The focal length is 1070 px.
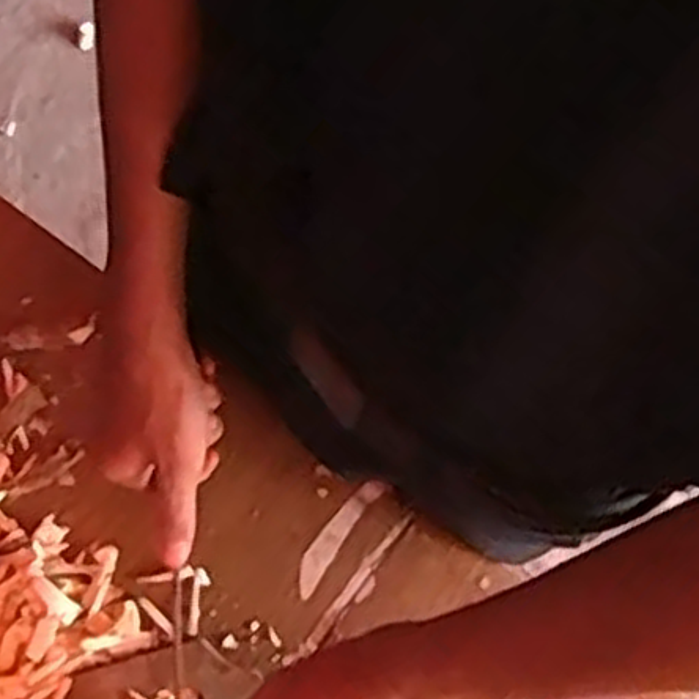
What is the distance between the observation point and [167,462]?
538 millimetres

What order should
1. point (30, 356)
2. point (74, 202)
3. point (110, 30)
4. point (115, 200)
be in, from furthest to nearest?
point (74, 202)
point (30, 356)
point (115, 200)
point (110, 30)

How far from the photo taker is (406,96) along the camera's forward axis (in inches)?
14.51

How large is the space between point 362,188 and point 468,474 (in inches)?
5.24

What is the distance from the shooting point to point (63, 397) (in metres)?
0.67

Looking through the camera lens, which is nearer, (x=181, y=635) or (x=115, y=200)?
(x=115, y=200)

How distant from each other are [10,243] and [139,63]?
0.28 metres

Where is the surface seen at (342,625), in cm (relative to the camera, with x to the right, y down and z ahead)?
(-0.5, 16.9, 65.8)

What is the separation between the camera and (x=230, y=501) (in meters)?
0.67

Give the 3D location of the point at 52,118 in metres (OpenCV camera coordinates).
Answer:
(-0.432, -0.336, 1.520)

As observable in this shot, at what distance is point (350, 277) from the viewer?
377mm

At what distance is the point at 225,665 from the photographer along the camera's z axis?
63.4 centimetres

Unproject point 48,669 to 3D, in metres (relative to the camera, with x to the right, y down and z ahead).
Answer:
(-0.177, 0.188, 0.619)

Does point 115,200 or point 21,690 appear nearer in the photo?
point 115,200

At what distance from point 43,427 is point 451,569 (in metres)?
0.27

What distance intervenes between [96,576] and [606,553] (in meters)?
0.34

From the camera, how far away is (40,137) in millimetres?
1510

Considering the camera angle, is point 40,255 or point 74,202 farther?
point 74,202

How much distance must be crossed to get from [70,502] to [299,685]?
0.648 feet

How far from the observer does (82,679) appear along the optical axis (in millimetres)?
622

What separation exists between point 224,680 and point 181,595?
56 mm

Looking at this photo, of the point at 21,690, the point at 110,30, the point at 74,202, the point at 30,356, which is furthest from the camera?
the point at 74,202

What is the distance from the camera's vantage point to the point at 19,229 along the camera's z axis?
0.69 meters
